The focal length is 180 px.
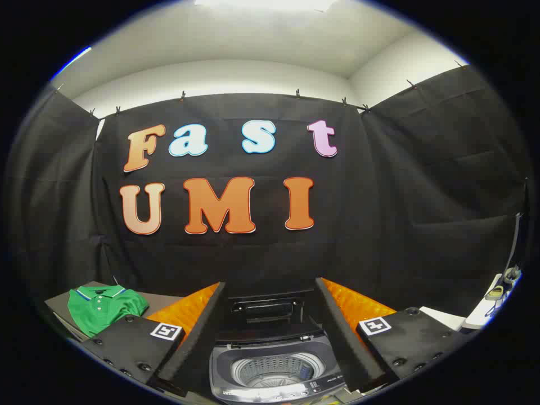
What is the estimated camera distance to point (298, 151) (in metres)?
1.080

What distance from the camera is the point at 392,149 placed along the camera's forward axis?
3.361ft

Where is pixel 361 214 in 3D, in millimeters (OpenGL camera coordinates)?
(586, -79, -1072)

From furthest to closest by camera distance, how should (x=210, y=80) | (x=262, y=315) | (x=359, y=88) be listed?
(x=359, y=88), (x=210, y=80), (x=262, y=315)

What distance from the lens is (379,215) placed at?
1.092 metres

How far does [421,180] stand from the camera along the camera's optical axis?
0.827m

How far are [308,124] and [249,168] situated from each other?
562 mm

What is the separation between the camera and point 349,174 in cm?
111.5

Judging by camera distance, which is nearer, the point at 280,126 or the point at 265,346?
the point at 265,346

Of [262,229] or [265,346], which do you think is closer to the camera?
[265,346]

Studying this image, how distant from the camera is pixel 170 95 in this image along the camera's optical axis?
1042 millimetres

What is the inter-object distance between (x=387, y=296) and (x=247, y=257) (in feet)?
3.234

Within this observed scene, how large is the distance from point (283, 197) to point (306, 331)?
765mm

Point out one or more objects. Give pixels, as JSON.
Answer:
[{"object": "open grey top-loading washing machine", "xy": [273, 368]}]

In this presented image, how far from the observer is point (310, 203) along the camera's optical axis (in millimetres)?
1036

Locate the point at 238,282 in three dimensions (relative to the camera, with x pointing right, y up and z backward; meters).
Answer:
(-0.176, -0.507, -0.920)

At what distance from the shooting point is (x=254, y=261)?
937mm

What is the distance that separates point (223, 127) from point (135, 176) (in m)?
0.648
